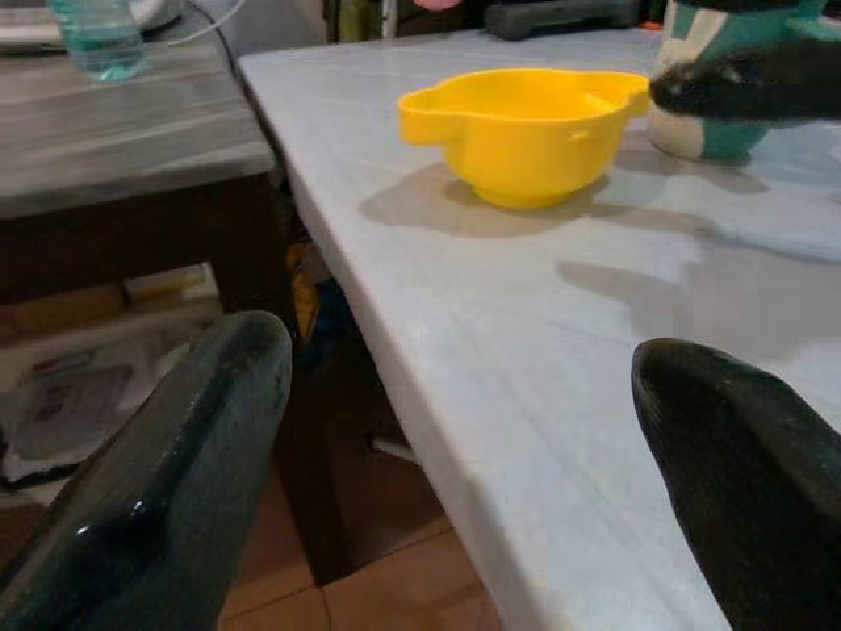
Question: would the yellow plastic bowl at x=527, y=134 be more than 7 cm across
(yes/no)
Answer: Yes.

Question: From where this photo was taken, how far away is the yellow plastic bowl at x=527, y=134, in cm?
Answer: Approximately 25.3 cm.

